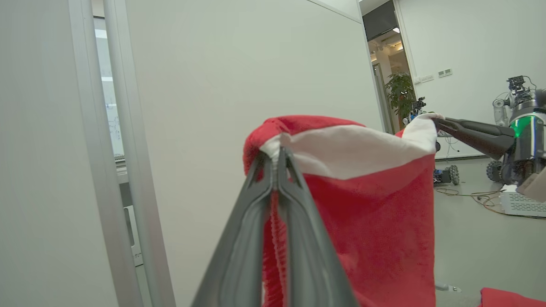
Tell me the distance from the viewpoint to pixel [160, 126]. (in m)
0.417m
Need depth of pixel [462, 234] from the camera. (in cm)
146.8cm
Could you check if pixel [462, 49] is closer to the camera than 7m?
Yes
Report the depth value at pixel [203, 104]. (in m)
0.481m
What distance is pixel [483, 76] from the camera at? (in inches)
125.6in
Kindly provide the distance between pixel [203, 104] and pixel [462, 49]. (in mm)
4263mm
